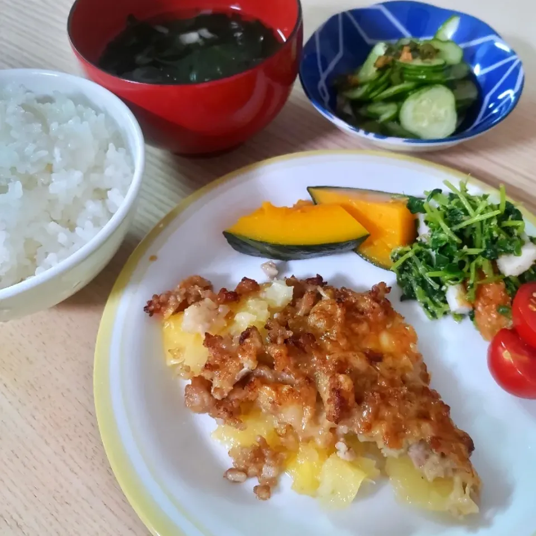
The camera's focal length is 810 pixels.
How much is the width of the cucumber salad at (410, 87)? 7.2 cm
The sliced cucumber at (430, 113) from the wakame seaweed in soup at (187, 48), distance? 12.5 cm
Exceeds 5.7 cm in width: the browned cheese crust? yes
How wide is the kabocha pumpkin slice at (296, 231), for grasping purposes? 2.4 cm
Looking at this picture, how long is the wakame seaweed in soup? 8.9 cm
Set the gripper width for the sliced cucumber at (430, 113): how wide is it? 2.9 cm
